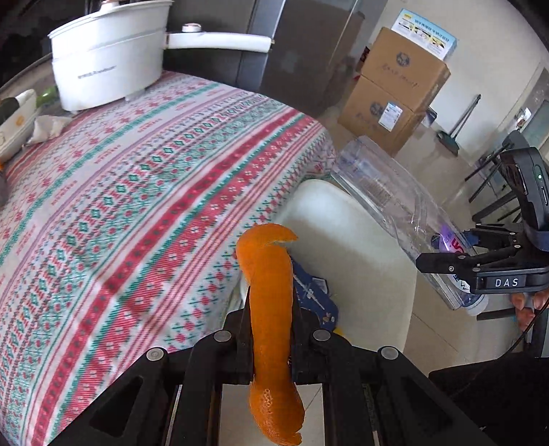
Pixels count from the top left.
(1) Taking depth into account, what's the distance between the spot at pixel (213,215) and the spot at pixel (241,361), in centimeters? Leave out the unit.
Solution: 13.8
(2) Taking depth into account, what's the distance between the spot at pixel (409,291) and the spot at pixel (301,358), in centimeters? Leave out the unit.
Solution: 28.2
(3) Taking depth into account, what's the distance between the spot at pixel (286,157) and the spot at pixel (100,190), in centimeters? Leave out the unit.
Solution: 21.0
(4) How far into the scene is the spot at pixel (213,215), counting from the camera, in centimeters? Leave out the unit.
Solution: 18.5
